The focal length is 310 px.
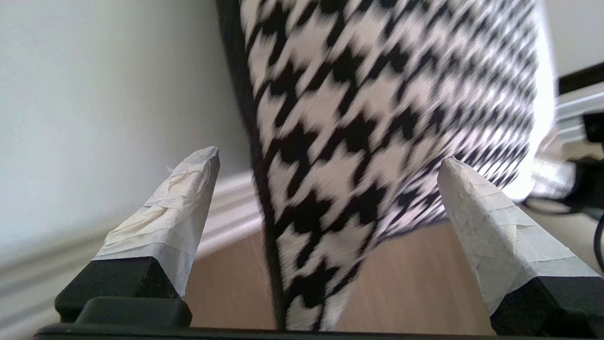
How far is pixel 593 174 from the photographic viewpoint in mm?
332

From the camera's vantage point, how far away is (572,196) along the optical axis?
346mm

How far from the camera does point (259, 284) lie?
0.669 m
